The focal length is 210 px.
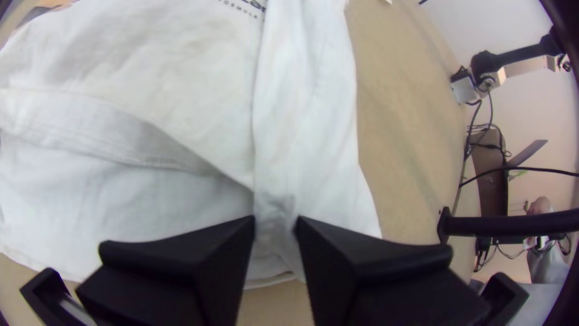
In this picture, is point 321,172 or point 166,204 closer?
point 166,204

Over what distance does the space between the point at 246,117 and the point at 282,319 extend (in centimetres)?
15.0

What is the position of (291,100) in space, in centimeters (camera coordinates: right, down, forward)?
(1.1, -4.4, 13.4)

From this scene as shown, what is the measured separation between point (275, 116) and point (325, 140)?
37 mm

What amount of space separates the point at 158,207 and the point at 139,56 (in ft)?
0.340

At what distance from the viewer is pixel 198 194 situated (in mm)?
119

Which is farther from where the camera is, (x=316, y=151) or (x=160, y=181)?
(x=316, y=151)

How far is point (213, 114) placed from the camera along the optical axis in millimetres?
126

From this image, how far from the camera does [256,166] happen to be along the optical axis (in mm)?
122

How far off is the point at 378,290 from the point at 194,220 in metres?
0.106

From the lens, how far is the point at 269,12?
5.34 inches

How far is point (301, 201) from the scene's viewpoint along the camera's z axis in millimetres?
124

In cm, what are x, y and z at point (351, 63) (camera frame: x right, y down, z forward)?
(6.4, -8.5, 14.8)

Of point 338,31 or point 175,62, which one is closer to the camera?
point 175,62

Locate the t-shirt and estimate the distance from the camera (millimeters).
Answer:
(302, 121), 134 millimeters

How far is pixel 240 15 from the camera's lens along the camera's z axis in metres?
0.128

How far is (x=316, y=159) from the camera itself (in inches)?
5.17

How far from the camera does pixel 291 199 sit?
0.397 ft
